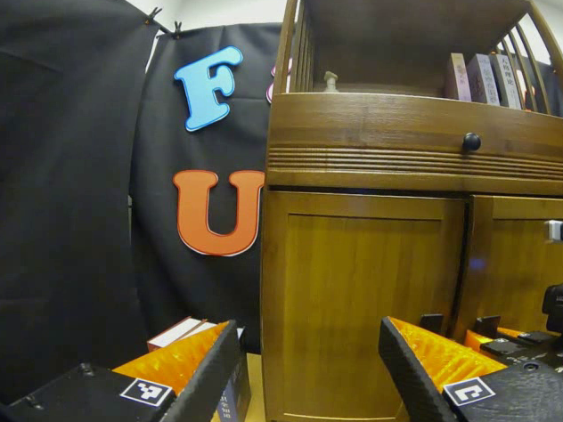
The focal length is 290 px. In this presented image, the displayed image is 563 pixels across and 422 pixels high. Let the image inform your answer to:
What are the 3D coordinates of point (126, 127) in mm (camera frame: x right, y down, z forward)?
(-474, -273, 735)

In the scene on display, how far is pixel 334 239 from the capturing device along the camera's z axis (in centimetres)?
34.9

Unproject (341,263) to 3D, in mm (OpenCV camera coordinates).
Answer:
(75, 76, 351)

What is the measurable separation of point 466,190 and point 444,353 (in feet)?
0.94

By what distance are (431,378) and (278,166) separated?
0.32 meters

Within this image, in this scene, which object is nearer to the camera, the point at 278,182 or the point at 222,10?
the point at 278,182

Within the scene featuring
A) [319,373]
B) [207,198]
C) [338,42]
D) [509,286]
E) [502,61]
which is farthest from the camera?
[207,198]

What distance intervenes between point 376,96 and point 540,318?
0.46 m

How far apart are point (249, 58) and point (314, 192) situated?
2.449 feet

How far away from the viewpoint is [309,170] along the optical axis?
34.8 centimetres

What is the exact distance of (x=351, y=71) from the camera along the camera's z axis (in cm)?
71.4

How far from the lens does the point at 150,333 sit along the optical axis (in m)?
0.86

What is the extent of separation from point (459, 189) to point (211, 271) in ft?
2.39

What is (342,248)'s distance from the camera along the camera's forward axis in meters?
0.35

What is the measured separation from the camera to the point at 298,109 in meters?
0.35

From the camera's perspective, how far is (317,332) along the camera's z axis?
1.199ft

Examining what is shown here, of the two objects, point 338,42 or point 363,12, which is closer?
point 363,12

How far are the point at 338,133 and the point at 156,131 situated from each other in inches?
27.58

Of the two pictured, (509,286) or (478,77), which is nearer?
(509,286)

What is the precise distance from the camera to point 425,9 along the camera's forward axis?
0.44 meters

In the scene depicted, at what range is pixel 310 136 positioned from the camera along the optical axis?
35.1cm

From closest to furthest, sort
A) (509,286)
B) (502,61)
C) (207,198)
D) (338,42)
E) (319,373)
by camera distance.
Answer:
(509,286) < (319,373) < (502,61) < (338,42) < (207,198)

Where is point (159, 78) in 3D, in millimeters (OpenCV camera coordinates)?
(-440, -508, 829)
